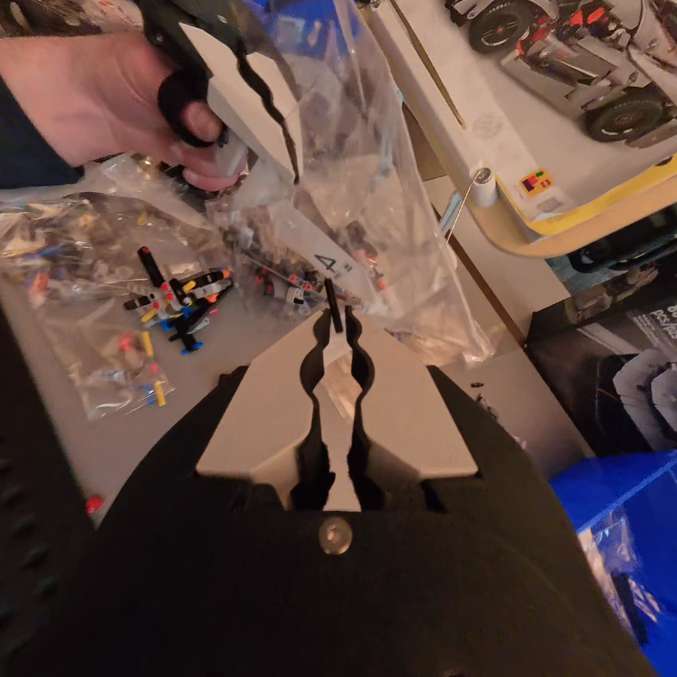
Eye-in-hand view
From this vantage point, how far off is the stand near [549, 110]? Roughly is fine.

Looking through the camera, the stand near [549, 110] is about 8 inches away.

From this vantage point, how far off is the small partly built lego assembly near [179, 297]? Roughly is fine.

Looking through the camera, the small partly built lego assembly near [179, 297] is about 9 inches away.

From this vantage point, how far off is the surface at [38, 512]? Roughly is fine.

Looking through the camera, the surface at [38, 512] is about 8 inches away.

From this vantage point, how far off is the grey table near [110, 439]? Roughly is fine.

Looking through the camera, the grey table near [110, 439] is about 9 inches away.

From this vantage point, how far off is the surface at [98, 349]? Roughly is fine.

Looking through the camera, the surface at [98, 349] is about 10 inches away.

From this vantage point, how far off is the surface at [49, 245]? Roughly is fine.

Looking through the camera, the surface at [49, 245] is about 10 inches away.

